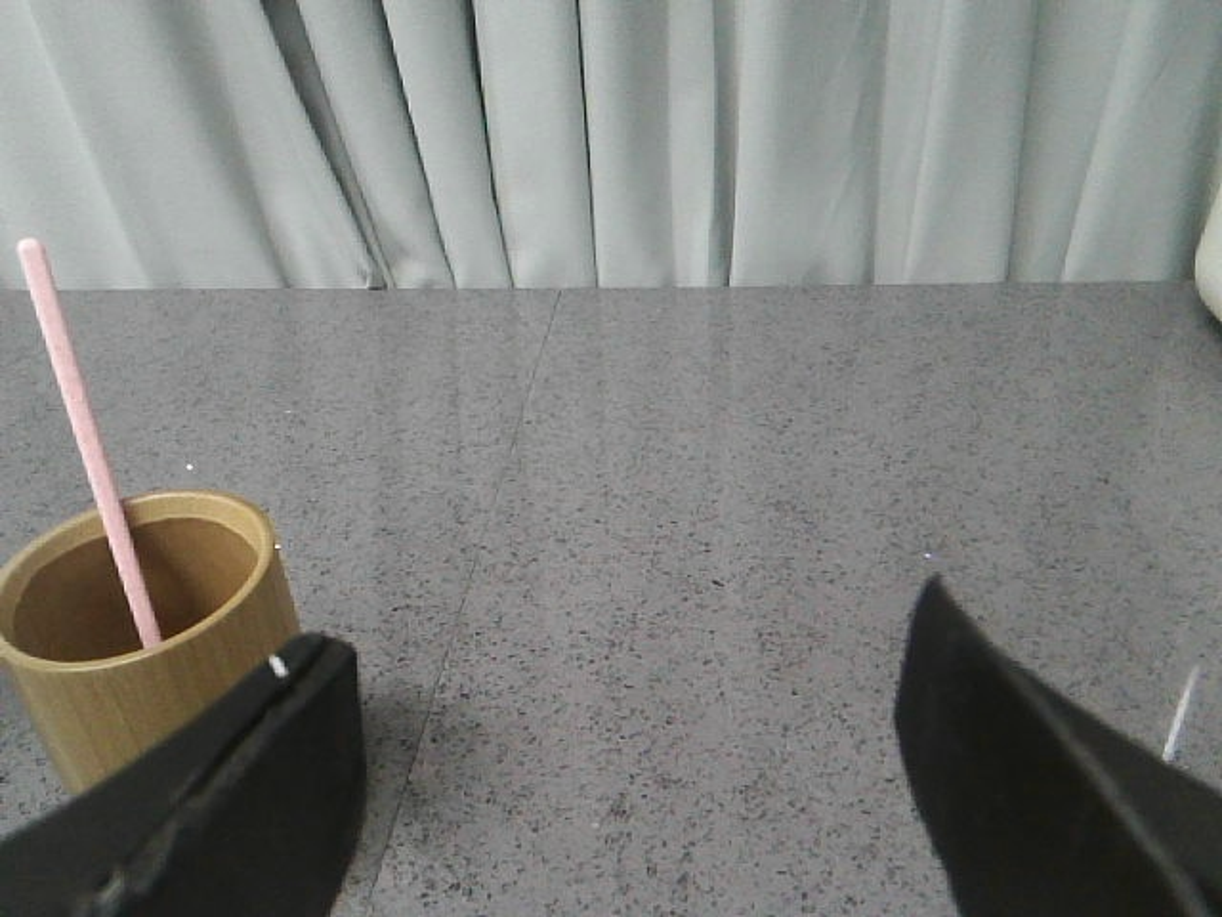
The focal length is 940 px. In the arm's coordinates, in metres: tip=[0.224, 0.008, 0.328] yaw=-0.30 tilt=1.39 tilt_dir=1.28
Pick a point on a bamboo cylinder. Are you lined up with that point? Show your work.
Bamboo cylinder: pixel (134, 660)
Going straight down, the gripper lands: below the image
Offset right in the image ≈ -0.137 m
Offset up in the image ≈ 0.106 m
Image right, in the arm's axes = (cos(yaw), sin(yaw)) = (cos(-0.30), sin(-0.30)) = (0.955, -0.296)
Image up, in the arm's axes = (-sin(yaw), cos(yaw)) = (0.296, 0.955)
Move = offset right * image right + offset up * image up = -0.137 * (0.955, -0.296) + 0.106 * (0.296, 0.955) = (-0.099, 0.142) m
New position = tip + move = (0.224, 0.008) + (-0.099, 0.142) = (0.125, 0.150) m
Length of the move = sqrt((-0.099)^2 + 0.142^2) = 0.173 m
Lined up (within 0.02 m)? 0.173 >= 0.02, so no
